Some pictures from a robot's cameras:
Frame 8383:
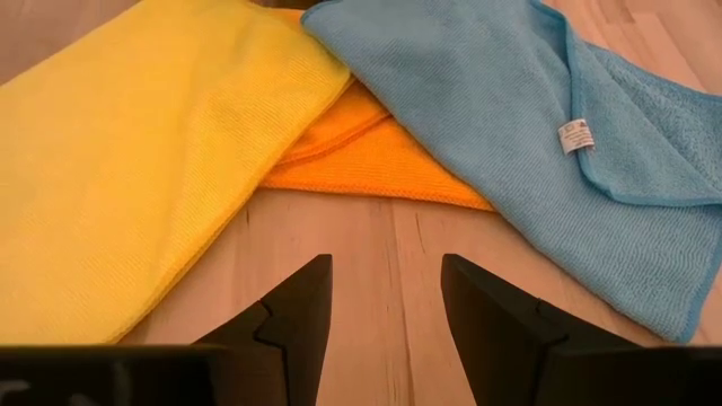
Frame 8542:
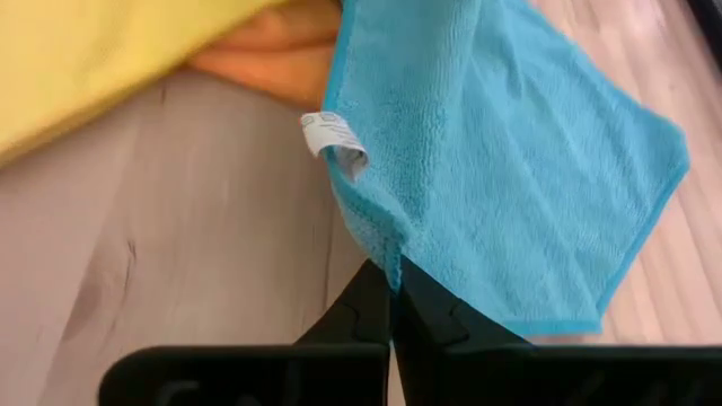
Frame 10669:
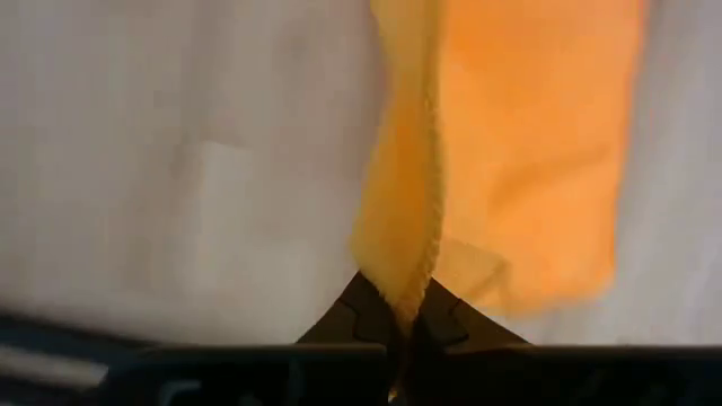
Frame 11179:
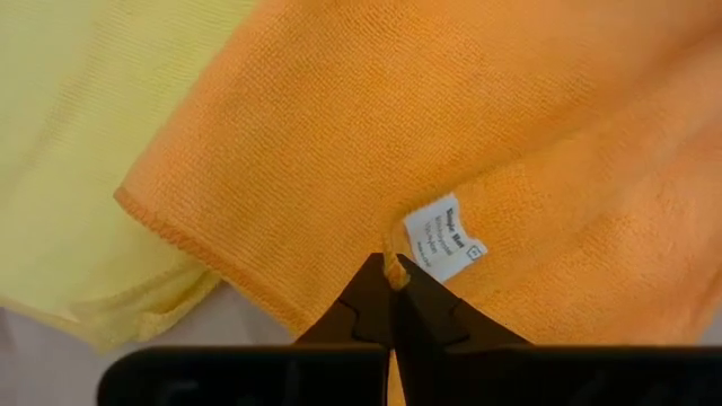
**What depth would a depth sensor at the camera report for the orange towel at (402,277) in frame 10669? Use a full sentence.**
The camera is separated from the orange towel at (402,277) in frame 10669 by 3.3 inches.

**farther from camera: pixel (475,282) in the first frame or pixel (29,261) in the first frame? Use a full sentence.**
Of pixel (475,282) in the first frame and pixel (29,261) in the first frame, the camera is farther from pixel (29,261) in the first frame.

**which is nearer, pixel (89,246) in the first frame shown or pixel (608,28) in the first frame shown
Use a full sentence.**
Between pixel (89,246) in the first frame shown and pixel (608,28) in the first frame shown, the lens is nearest to pixel (89,246) in the first frame shown.

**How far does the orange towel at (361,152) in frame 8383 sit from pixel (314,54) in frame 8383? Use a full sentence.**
Measured point to point, pixel (314,54) in frame 8383 and the orange towel at (361,152) in frame 8383 are 3.0 inches apart.

